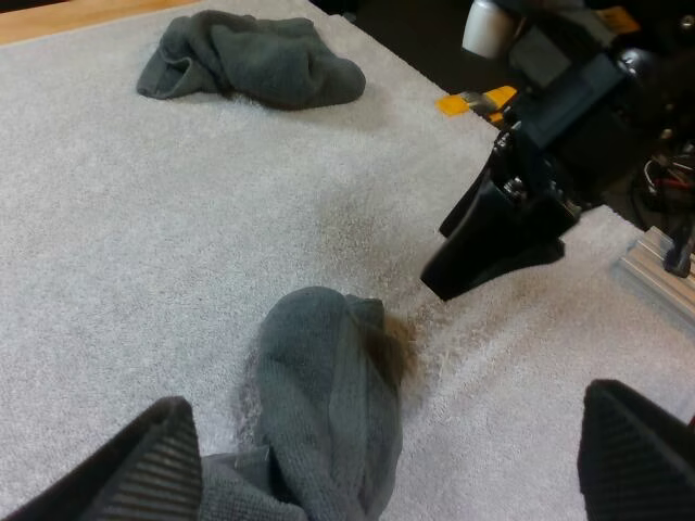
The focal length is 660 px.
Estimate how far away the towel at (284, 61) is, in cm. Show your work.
True size ≈ 19.4 cm
Edges: (156, 52), (358, 67)
Size in pixels = √((358 - 156)² + (67 - 52)²) = 203 px
Distance from the camera = focal length × true size / size in pixels = 660 × 19.4 / 203 = 63.1 cm
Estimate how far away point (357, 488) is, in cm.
38.3
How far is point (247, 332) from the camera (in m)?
0.454
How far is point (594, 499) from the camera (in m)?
0.098
